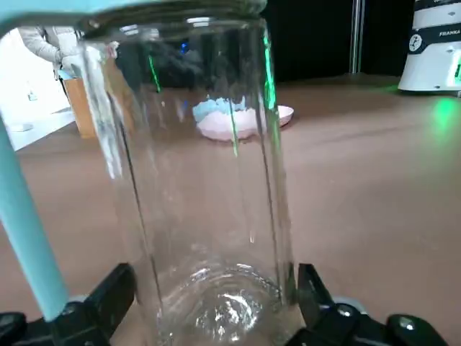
<question>how far left-right is the light-blue strap @ (19, 219) relative to the hand</question>
<answer>left 2.3 inches</answer>
<question>How far is the light-blue strap @ (19, 219) displaced vertically from the end effector's aim, in the end effector frame?</question>
<answer>up 1.8 inches</answer>
<question>From the camera, how far is the light-blue strap @ (19, 219)?</question>
<answer>3.5 inches</answer>
